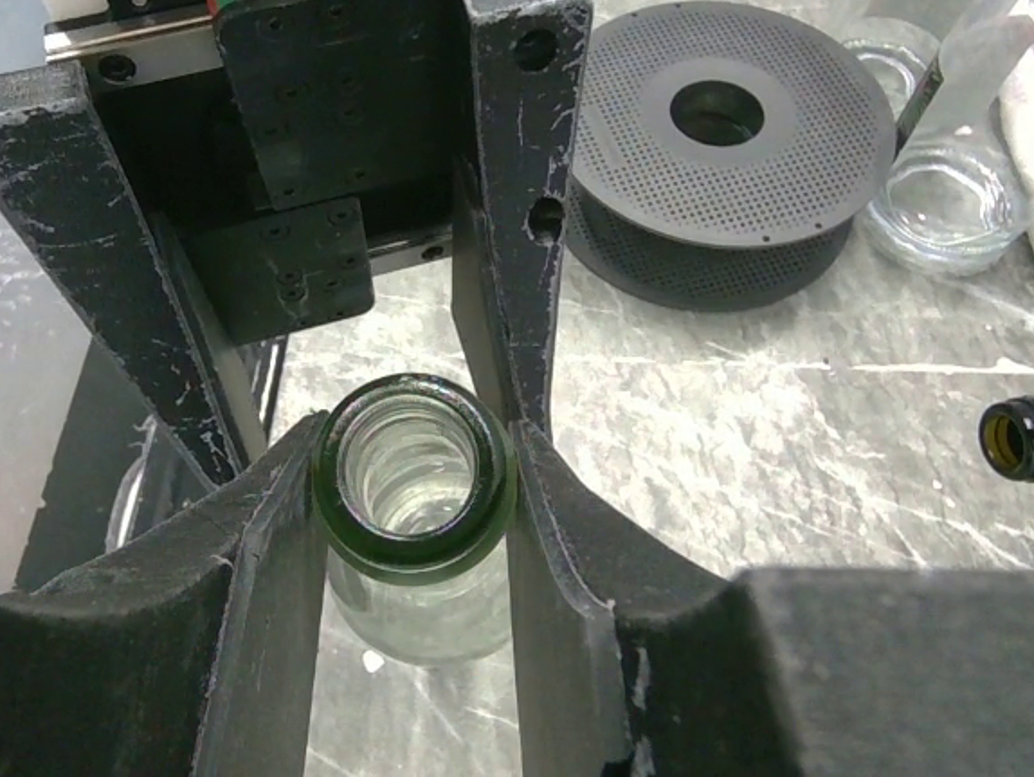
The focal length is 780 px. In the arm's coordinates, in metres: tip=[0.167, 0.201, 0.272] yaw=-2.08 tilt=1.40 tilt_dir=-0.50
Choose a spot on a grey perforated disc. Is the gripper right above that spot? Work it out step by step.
Grey perforated disc: at (726, 146)
Where the gripper would land: (419, 438)
Error right in the image ≈ 0.159 m
Error up in the image ≈ 0.280 m
Image right, in the arm's axes = (cos(yaw), sin(yaw)) = (cos(-2.08), sin(-2.08)) = (-0.487, -0.873)
Image up, in the arm's axes = (-sin(yaw), cos(yaw)) = (0.873, -0.487)
Move = error right × image right + error up × image up = 0.159 × (-0.487, -0.873) + 0.280 × (0.873, -0.487) = (0.167, -0.275) m
New position = tip + move = (0.167, 0.201) + (0.167, -0.275) = (0.334, -0.074) m
Length of the move = √(0.167² + (-0.275)²) = 0.322 m
Lined up (within 0.02 m)? 0.322 ≥ 0.02, so no
